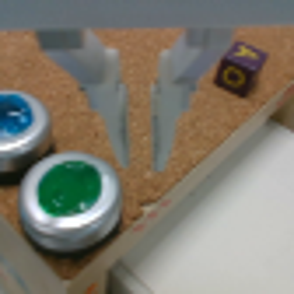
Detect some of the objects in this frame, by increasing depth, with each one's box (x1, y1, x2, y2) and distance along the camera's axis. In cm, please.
- green silver round button: [21, 150, 122, 252], 23.5 cm
- blue silver round button: [0, 91, 52, 172], 26.2 cm
- purple letter cube: [214, 42, 266, 98], 34.3 cm

